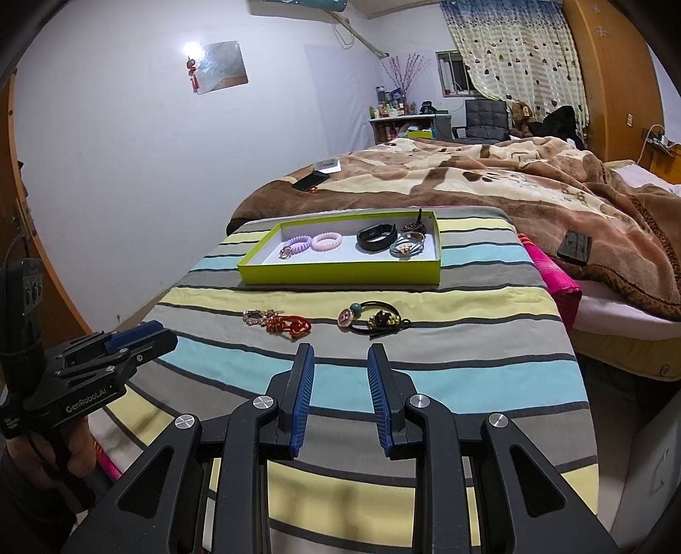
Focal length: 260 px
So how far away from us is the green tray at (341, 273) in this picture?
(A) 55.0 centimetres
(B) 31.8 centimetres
(B)

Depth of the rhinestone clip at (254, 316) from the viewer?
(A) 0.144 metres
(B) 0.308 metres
(B)

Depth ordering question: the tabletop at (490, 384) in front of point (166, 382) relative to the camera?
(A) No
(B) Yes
(B)

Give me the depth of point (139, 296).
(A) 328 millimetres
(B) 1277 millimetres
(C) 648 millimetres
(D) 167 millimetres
(B)

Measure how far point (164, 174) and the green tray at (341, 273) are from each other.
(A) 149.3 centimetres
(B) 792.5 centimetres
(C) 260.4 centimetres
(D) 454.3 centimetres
(A)

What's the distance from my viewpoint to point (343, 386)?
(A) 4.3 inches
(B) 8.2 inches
(B)

